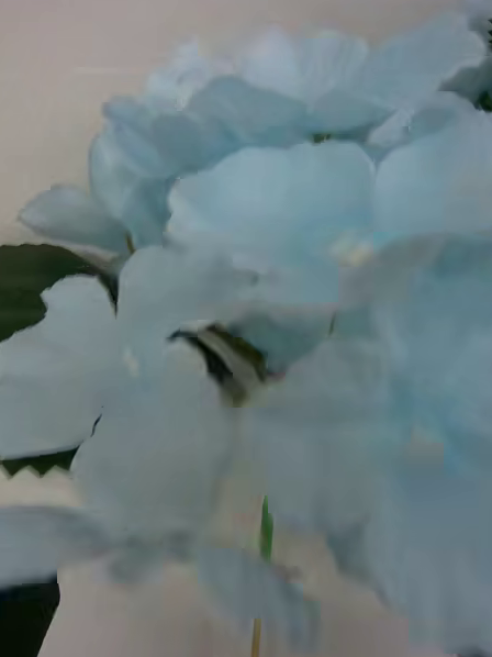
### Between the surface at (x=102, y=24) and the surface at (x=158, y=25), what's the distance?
Approximately 1.9 cm

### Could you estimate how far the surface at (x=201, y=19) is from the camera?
Approximately 15.4 cm

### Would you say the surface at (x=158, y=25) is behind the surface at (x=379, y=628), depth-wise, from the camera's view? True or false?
False

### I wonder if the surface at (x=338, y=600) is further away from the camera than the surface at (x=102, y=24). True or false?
True

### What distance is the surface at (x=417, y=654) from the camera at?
Approximately 18.3 cm

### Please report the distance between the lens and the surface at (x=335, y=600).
Approximately 17.6 cm

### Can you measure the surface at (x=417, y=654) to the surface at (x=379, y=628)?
Approximately 2.3 cm

